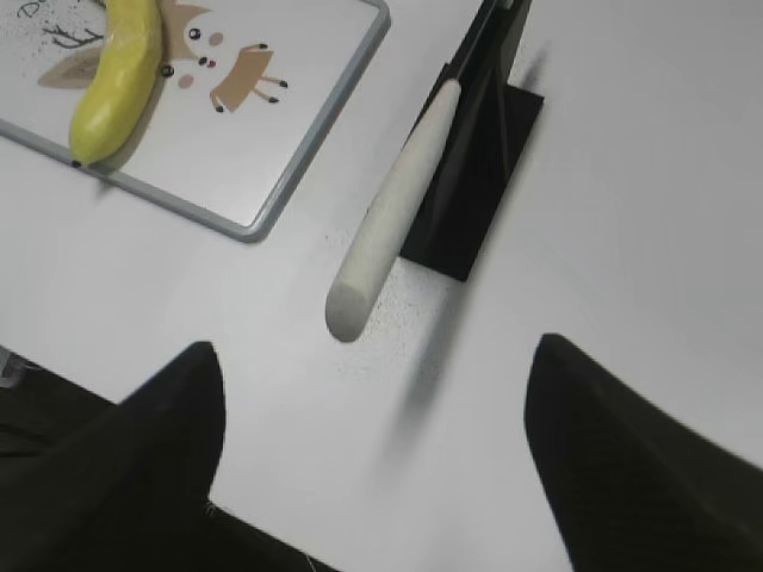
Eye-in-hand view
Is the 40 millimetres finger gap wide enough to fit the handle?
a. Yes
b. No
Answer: a
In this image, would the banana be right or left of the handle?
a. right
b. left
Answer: b
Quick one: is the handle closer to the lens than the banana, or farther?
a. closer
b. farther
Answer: a
